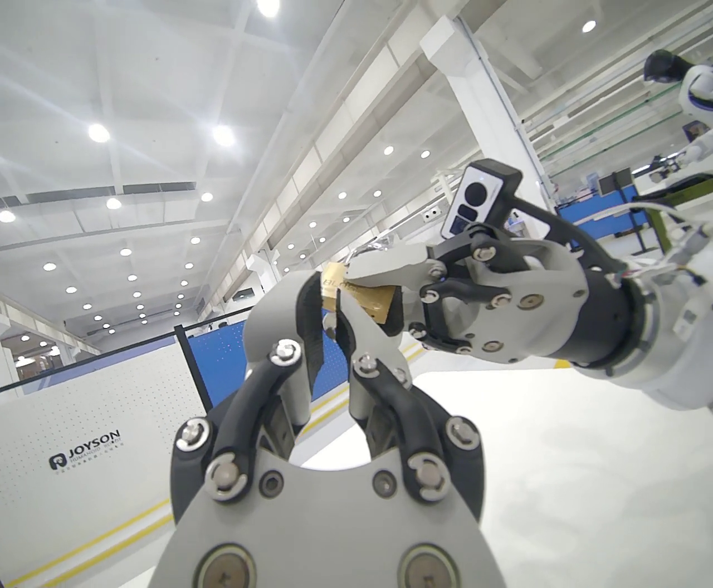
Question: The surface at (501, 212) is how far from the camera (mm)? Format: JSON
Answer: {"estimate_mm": 198}

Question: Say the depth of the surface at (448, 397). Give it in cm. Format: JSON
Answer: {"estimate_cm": 57.2}

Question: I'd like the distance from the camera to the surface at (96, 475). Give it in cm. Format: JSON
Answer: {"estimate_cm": 152.5}

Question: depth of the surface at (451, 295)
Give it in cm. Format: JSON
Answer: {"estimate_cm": 13.4}

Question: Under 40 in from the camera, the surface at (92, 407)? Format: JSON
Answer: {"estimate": false}

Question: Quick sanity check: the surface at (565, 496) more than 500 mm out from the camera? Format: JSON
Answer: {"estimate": false}

